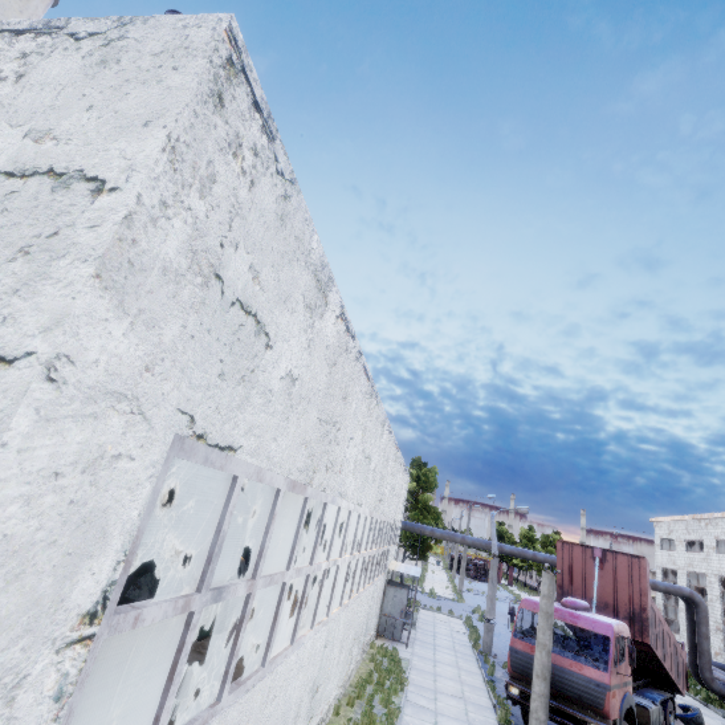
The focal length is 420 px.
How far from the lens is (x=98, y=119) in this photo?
2696 mm

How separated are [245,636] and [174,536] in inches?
189

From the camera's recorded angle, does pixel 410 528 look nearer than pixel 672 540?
Yes

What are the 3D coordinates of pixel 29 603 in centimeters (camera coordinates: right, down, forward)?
(-168, 121, 221)

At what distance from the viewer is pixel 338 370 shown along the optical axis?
711 cm

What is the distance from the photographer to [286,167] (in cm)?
412

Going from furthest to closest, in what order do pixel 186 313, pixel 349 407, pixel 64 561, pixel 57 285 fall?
pixel 349 407 → pixel 186 313 → pixel 64 561 → pixel 57 285

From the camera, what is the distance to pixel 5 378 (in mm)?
2042

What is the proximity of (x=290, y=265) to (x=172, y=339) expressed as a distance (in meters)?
1.97

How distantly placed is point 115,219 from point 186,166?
0.68 m

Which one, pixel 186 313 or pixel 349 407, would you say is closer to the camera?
pixel 186 313

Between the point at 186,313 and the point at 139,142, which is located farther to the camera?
the point at 186,313

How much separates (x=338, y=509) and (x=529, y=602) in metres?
9.43

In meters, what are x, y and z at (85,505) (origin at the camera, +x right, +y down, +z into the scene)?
(-1.56, 0.80, 2.44)

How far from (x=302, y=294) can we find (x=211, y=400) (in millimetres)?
1983

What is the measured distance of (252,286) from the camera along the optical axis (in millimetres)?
3855

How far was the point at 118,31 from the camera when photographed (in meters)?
3.07

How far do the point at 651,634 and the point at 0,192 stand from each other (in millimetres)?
20021

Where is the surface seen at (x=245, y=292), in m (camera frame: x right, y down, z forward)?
(-1.04, -0.63, 3.76)

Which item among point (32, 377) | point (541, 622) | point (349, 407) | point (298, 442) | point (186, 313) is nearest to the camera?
point (32, 377)

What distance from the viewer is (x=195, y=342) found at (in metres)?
3.17

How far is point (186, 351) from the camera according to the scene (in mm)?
3081

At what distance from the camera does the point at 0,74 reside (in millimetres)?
3077
